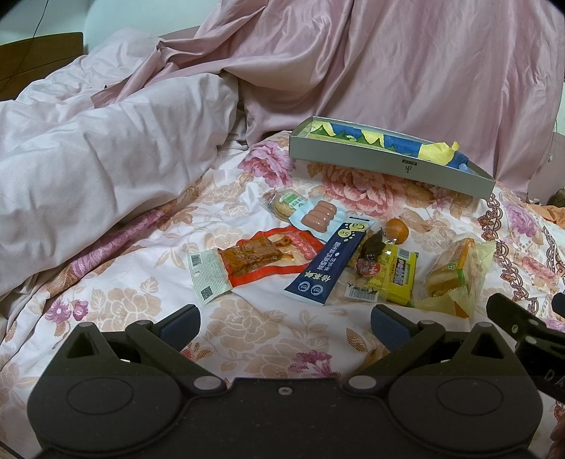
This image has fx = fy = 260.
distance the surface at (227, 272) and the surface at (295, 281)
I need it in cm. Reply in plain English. The direct distance between the surface at (227, 272) and the surface at (295, 281) works out to 6.7 centimeters.
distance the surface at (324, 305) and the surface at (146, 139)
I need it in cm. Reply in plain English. The direct distance between the surface at (324, 305) and the surface at (146, 139) works out to 27.7 centimeters.
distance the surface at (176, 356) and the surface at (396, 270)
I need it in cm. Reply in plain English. The direct distance between the surface at (176, 356) and the surface at (396, 270) works out to 26.3 centimeters.
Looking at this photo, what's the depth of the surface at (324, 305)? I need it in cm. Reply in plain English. Measured from the camera, the surface at (324, 305) is 23.5 centimeters away.
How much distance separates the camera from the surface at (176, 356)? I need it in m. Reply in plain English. The surface at (176, 356) appears at a camera distance of 0.068 meters.
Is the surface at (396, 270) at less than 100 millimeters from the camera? no
